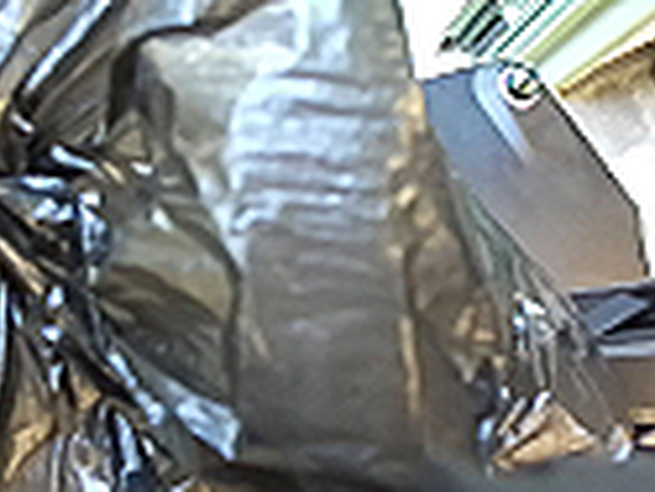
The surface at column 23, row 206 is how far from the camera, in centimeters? 12.7 centimeters
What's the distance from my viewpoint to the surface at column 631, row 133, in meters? 1.142 meters
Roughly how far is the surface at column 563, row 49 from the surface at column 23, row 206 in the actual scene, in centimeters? 107.2 centimeters
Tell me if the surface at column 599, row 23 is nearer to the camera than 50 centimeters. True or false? False
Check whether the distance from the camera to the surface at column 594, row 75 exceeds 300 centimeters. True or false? False
